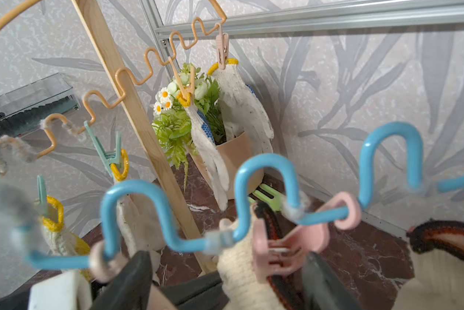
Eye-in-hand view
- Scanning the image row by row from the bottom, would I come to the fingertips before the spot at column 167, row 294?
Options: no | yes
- no
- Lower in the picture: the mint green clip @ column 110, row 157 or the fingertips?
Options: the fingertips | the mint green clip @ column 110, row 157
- the fingertips
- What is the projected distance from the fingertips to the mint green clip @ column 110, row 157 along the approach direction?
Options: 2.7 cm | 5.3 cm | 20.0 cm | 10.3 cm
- 20.0 cm
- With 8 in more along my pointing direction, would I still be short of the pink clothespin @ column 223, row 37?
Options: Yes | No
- Yes
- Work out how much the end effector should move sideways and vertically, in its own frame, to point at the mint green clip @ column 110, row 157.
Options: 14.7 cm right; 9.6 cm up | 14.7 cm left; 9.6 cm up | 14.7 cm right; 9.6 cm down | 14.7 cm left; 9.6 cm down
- 14.7 cm left; 9.6 cm down
